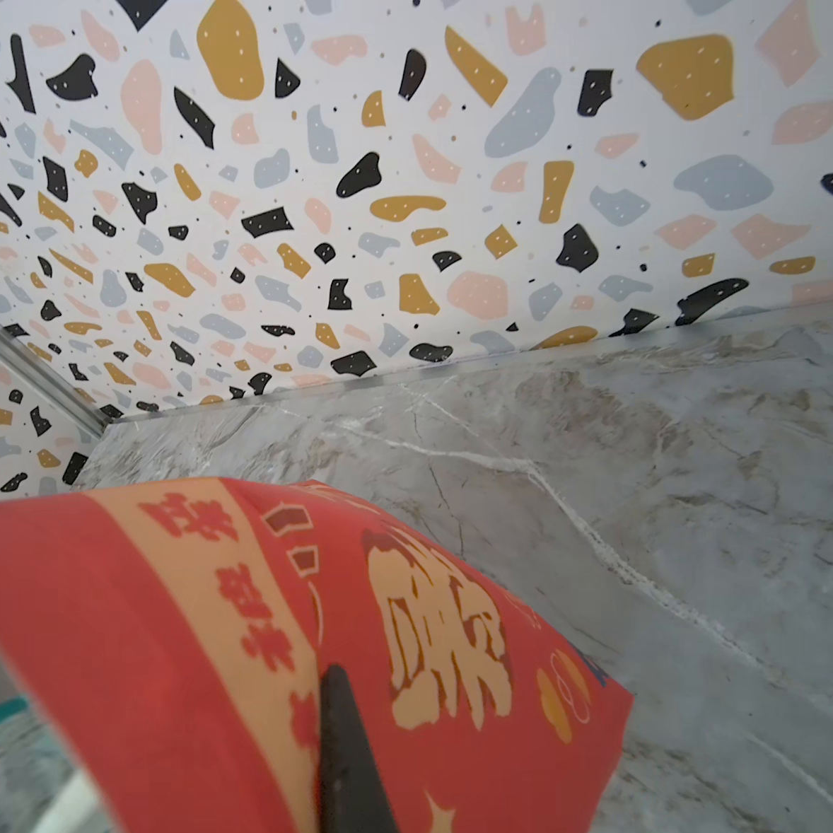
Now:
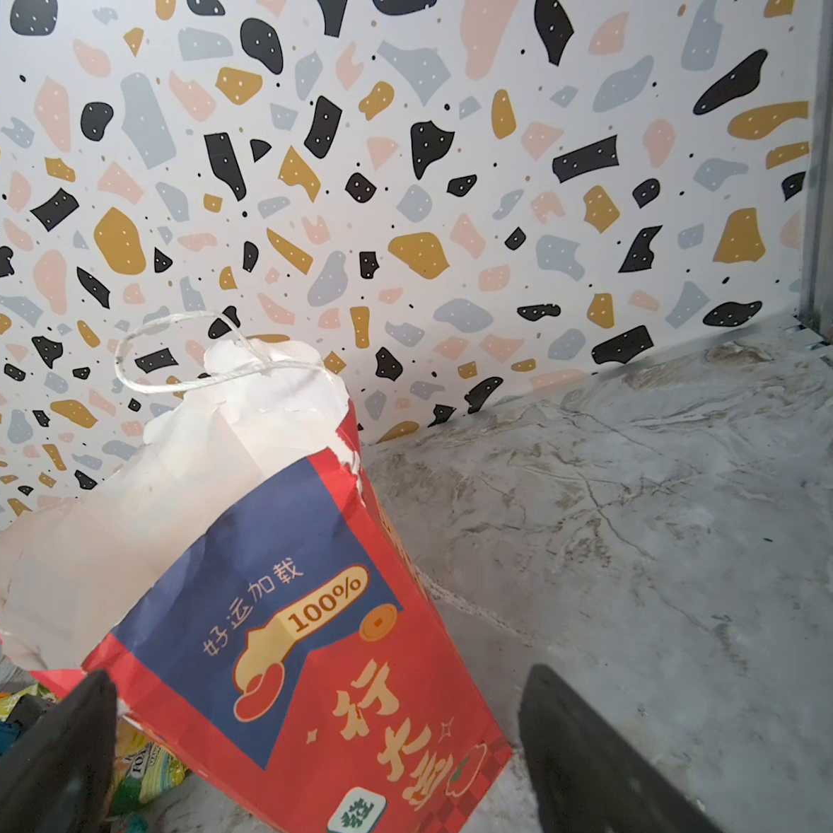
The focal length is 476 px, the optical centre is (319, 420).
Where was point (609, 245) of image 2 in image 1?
out of view
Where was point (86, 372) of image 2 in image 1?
[184, 231]
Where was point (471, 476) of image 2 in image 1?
[685, 422]
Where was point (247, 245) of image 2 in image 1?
[412, 55]
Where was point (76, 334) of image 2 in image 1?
[173, 182]
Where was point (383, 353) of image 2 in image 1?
[576, 232]
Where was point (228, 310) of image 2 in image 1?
[368, 158]
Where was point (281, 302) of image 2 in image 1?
[444, 149]
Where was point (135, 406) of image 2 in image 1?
[238, 277]
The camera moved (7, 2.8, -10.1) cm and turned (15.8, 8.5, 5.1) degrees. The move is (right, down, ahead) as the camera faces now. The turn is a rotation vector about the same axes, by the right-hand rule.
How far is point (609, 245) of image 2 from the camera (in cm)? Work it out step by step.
In image 1: out of view, so can't triangulate
Estimated depth ~ 46.1 cm
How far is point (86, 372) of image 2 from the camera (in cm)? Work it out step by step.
In image 1: (184, 231)
Lens distortion: small, but non-square pixels can throw off triangulation
Estimated depth ~ 62.1 cm
